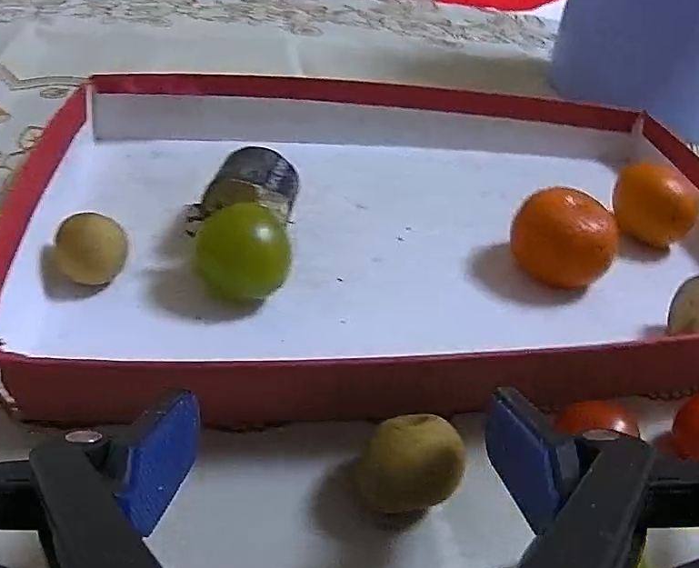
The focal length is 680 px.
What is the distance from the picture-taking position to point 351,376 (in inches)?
7.23

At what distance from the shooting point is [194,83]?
1.050 ft

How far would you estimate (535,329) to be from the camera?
0.826 feet

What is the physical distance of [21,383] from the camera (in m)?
0.165

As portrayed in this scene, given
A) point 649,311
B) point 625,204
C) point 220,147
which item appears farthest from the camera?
point 220,147

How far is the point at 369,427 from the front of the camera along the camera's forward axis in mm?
204

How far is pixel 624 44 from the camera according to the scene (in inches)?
17.15

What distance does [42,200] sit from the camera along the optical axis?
0.244 m

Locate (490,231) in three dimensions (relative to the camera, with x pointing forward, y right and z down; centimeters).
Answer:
(30.2, 6.3, -2.3)

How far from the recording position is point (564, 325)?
10.11 inches

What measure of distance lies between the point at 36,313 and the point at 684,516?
0.203 meters

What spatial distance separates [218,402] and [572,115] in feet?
0.916

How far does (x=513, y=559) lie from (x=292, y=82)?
0.250 meters

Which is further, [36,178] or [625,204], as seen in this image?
[625,204]

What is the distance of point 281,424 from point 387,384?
0.115 feet

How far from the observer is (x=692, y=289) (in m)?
0.245

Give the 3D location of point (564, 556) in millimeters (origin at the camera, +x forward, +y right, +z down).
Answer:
(70, 24, 31)

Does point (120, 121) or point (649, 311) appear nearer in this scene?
point (649, 311)

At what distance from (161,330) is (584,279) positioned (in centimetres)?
16.5

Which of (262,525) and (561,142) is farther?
(561,142)

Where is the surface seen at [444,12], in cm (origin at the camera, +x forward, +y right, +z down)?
(64.7, 9.7, -27.4)

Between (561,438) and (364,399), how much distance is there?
93 mm

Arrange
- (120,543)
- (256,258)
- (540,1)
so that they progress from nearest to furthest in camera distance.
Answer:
(120,543) → (256,258) → (540,1)
